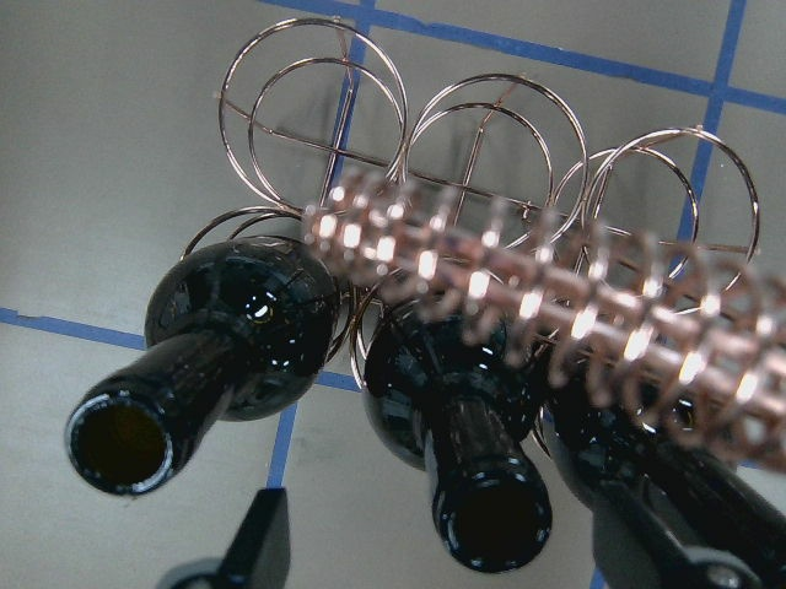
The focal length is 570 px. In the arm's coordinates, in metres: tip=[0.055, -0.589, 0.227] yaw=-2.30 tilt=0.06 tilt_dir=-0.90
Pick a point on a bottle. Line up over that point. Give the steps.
Bottle: at (241, 318)
Going straight down, the gripper lands at: (438, 504)
Error right in the image ≈ -0.065 m
Error up in the image ≈ 0.050 m
Image right, in the arm's axes = (cos(yaw), sin(yaw)) = (cos(-2.30), sin(-2.30)) = (-0.666, -0.746)
Image up, in the arm's axes = (-sin(yaw), cos(yaw)) = (0.746, -0.666)
Move = error right × image right + error up × image up = -0.065 × (-0.666, -0.746) + 0.050 × (0.746, -0.666) = (0.081, 0.015) m
Target = tip + move = (0.055, -0.589) + (0.081, 0.015) = (0.136, -0.574) m
Length of the move = √(0.081² + 0.015²) = 0.082 m
Lined up before the move (within 0.02 m)? 0.082 ≥ 0.02, so no
